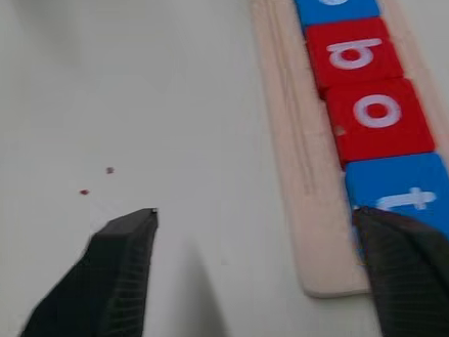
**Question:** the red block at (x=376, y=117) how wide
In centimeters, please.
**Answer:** around 3.3 cm

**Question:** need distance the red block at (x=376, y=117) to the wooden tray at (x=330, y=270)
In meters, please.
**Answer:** around 0.059 m

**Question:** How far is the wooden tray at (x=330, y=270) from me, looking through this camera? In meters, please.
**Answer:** around 0.136 m

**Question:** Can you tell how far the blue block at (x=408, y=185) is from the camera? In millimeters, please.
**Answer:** around 135 mm

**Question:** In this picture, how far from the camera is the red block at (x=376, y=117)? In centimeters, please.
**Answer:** around 14.8 cm

